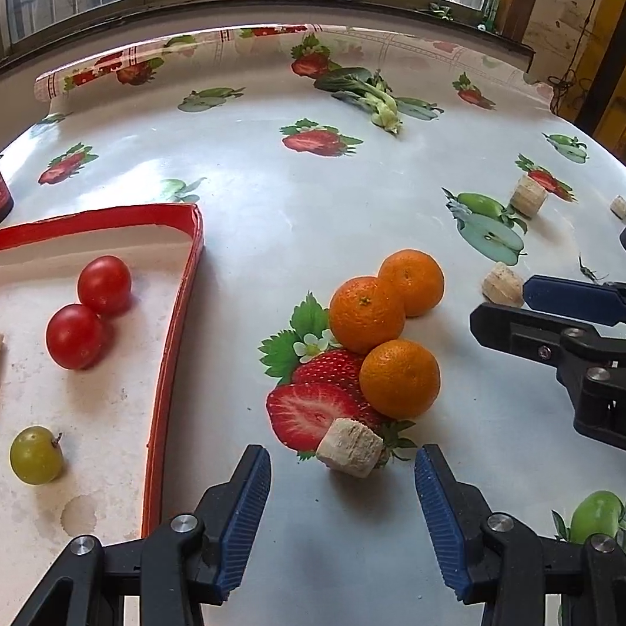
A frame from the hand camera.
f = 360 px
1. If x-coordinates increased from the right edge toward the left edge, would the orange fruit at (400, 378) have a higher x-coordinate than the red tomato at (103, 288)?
No
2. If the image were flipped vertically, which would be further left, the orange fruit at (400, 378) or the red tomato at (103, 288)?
The red tomato
